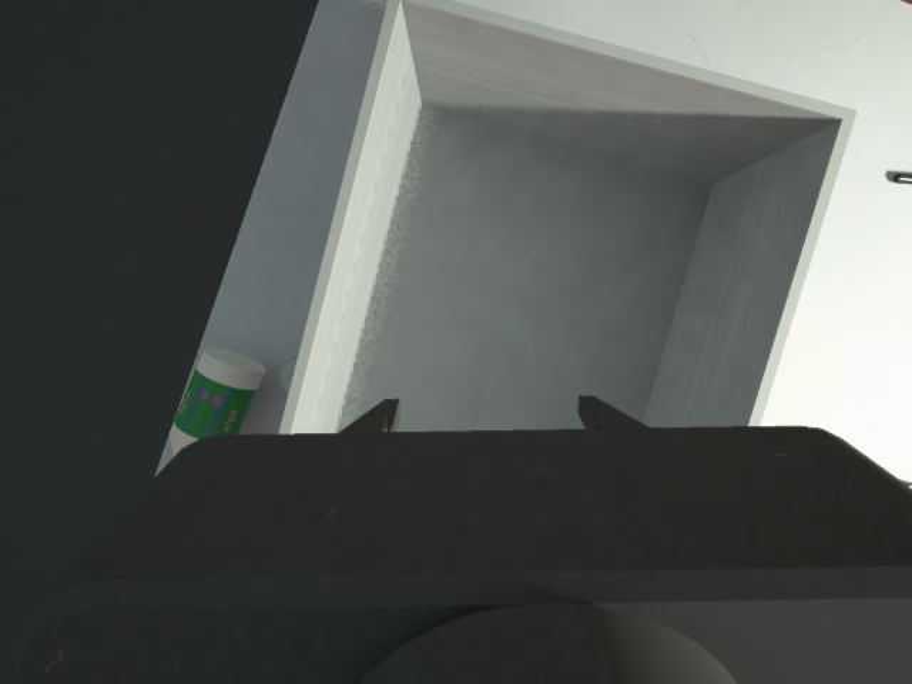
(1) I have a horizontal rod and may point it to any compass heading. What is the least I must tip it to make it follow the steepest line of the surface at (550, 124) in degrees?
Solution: Roughly 90 deg
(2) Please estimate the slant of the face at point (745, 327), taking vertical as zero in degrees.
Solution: Roughly 0 deg
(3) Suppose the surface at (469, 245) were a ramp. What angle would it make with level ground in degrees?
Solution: Roughly 0 deg
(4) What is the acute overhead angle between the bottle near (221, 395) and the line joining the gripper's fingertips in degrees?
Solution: Roughly 65 deg
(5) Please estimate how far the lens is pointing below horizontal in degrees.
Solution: Roughly 87 deg
